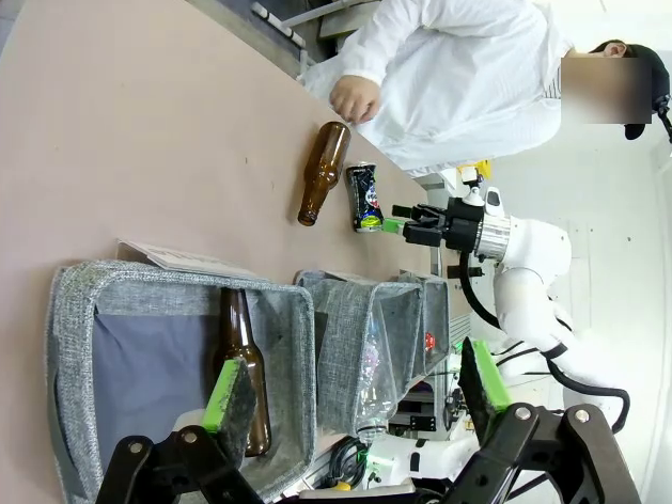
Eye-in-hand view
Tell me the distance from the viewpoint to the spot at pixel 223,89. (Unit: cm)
roughly 44 centimetres
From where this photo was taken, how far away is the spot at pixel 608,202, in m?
roughly 2.99 metres
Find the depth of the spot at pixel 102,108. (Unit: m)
roughly 0.29 metres
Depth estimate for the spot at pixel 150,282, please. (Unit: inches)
roughly 13 inches
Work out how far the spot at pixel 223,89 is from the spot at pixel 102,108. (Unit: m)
roughly 0.18 metres
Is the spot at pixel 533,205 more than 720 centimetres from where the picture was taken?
no
